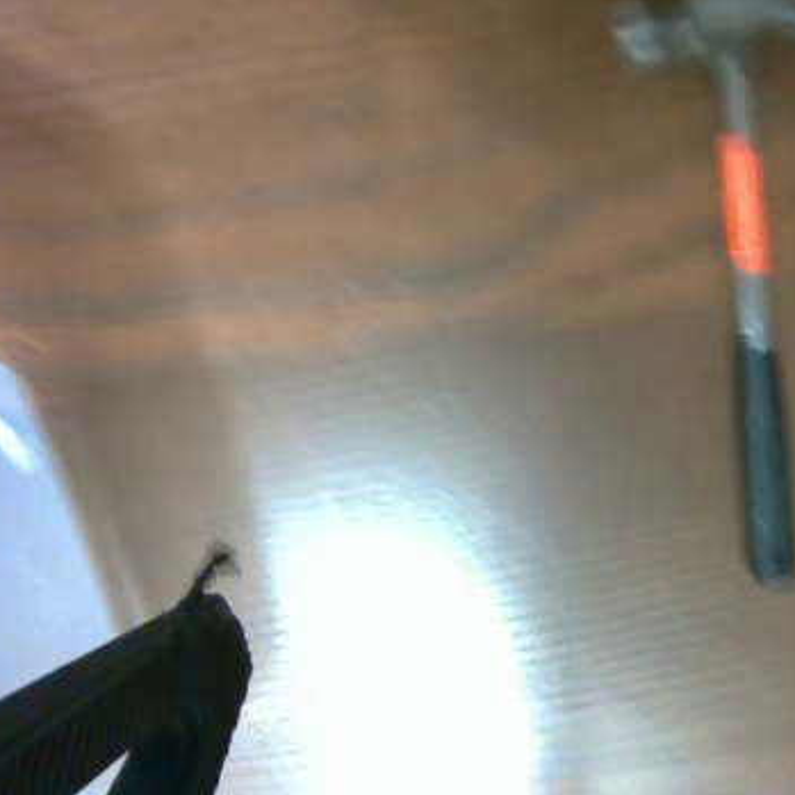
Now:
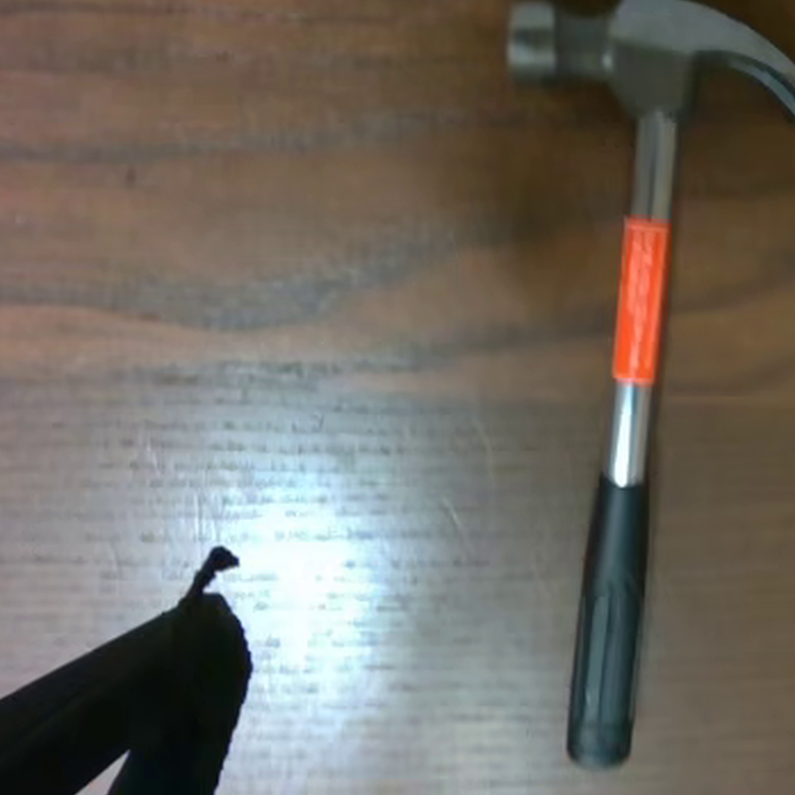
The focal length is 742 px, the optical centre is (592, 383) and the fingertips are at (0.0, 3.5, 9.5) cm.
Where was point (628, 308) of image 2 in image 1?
[740, 219]
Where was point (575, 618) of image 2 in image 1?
[733, 466]
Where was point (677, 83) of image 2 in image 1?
[747, 51]
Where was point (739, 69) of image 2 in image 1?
[788, 34]
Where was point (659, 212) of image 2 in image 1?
[752, 145]
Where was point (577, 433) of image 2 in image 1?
[712, 328]
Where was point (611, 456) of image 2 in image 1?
[745, 332]
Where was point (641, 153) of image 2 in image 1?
[728, 107]
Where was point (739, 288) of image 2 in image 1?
out of view
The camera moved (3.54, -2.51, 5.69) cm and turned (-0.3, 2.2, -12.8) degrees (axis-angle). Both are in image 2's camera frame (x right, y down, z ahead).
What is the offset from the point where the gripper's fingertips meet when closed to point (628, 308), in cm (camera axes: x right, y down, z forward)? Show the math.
Same point in image 1: (740, 219)
Lens distortion: small
With the camera's turn undone = (740, 219) rotated by (0.3, -2.2, 12.8) degrees = (744, 250)
Shift in x = 744 − 628 = 116 px
Pixels from centre = 744 − 592 = 152 px
Depth = (focal length × move right − pixels from centre × move ahead) ÷ shift = (742 × 3.54 − 152 × 5.69) ÷ 116 = (2626.68 − 864.88) ÷ 116 = 1761.8 ÷ 116 = 15.2 cm
Right of the camera = (x − centre x) × depth ÷ focal length = (628 − 592) × 15.2 ÷ 742 = 0.7 cm
Down from the camera = (y − centre y) × depth ÷ focal length = (308 − 383) × 15.2 ÷ 742 = -1.5 cm
Offset = (right, down, depth) − fingertips = (0.7, -1.5, 15.2) − (0.0, 3.5, 9.5) = (0.7, -5.0, 5.7) cm
If I closed now, would that point be between the fingertips? no
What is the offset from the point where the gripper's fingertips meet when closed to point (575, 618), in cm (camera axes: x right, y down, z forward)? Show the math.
Same point in image 1: (733, 466)
Lens distortion: small
With the camera's turn undone = (733, 466) rotated by (0.3, -2.2, 12.8) degrees = (683, 487)
Shift in y = 487 − 618 = -131 px
Pixels from centre = 487 − 383 = 104 px
Depth = (focal length × move down − pixels from centre × move ahead) ÷ shift = (742 × (-2.51) − 104 × 5.69) ÷ (-131) = (-1862.42 − 591.76) ÷ (-131) = -2454.18 ÷ (-131) = 18.7 cm
Right of the camera = (x − centre x) × depth ÷ focal length = (575 − 592) × 18.7 ÷ 742 = -0.4 cm
Down from the camera = (y − centre y) × depth ÷ focal length = (618 − 383) × 18.7 ÷ 742 = 5.9 cm
Offset = (right, down, depth) − fingertips = (-0.4, 5.9, 18.7) − (0.0, 3.5, 9.5) = (-0.4, 2.4, 9.2) cm
If I closed now, would that point be between the fingertips? no
